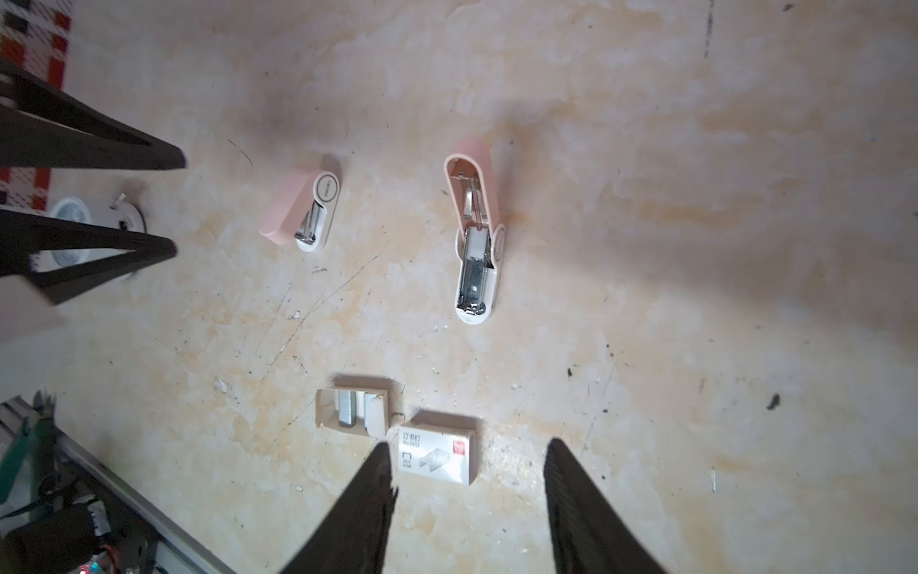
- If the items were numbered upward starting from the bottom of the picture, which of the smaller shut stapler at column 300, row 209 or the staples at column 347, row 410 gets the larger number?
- the smaller shut stapler
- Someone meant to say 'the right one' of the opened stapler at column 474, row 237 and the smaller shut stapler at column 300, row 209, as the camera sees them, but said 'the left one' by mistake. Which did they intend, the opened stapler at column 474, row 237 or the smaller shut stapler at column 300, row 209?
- the opened stapler
